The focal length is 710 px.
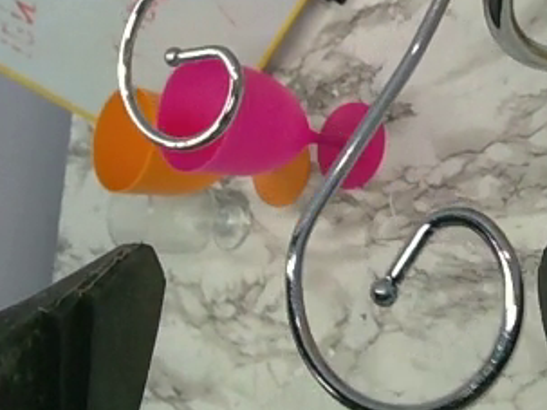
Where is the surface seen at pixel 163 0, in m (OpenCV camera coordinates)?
(-0.096, -0.181, 0.637)

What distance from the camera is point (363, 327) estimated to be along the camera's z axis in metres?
0.58

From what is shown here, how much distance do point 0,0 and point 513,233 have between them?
0.48m

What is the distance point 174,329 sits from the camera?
0.76m

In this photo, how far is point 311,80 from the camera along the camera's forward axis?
64.5cm

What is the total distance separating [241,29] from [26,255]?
1.629ft

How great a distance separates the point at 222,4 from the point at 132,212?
203 millimetres

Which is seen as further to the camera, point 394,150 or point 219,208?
point 219,208

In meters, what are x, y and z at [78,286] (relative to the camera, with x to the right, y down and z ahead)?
(-0.031, 0.013, 0.122)

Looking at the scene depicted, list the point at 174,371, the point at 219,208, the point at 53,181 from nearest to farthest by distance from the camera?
1. the point at 219,208
2. the point at 174,371
3. the point at 53,181

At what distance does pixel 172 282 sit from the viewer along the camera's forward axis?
77.0cm

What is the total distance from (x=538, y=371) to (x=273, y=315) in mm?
261

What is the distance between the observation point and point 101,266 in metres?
0.13

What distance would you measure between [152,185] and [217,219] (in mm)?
122

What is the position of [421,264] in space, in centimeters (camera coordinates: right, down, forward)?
(11.5, 4.6, 54.1)

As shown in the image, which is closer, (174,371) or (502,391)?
(502,391)

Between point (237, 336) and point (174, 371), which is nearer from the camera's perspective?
point (237, 336)

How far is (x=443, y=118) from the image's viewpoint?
21.14 inches

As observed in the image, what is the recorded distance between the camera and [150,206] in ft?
2.16

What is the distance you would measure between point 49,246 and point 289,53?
494 millimetres

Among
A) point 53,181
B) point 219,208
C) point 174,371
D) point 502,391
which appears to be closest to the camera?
point 502,391

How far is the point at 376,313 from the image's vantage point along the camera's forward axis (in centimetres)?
56.9

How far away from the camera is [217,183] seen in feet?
2.38
